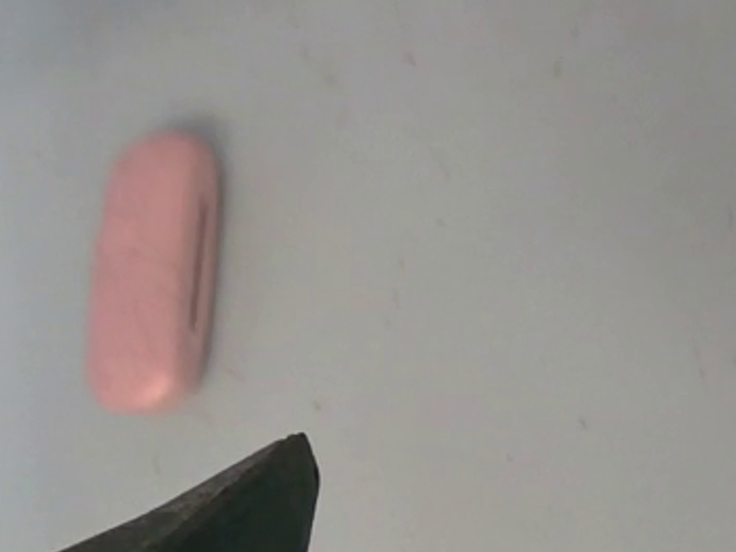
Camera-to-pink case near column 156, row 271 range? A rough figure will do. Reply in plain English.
The estimated depth of the pink case near column 156, row 271 from the camera is 51 cm.
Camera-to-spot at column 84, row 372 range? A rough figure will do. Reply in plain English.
The estimated depth of the spot at column 84, row 372 from the camera is 52 cm.
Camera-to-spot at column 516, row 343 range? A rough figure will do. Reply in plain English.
The estimated depth of the spot at column 516, row 343 from the camera is 43 cm.
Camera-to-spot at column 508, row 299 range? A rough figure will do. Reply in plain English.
The estimated depth of the spot at column 508, row 299 from the camera is 44 cm.
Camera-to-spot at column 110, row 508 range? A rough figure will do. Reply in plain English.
The estimated depth of the spot at column 110, row 508 from the camera is 53 cm.
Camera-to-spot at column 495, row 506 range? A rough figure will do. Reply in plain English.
The estimated depth of the spot at column 495, row 506 from the camera is 41 cm.
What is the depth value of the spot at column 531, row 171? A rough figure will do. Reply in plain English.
The z-distance from the camera to the spot at column 531, row 171 is 45 cm.
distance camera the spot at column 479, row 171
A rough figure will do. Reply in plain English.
The scene depth at the spot at column 479, row 171 is 47 cm.
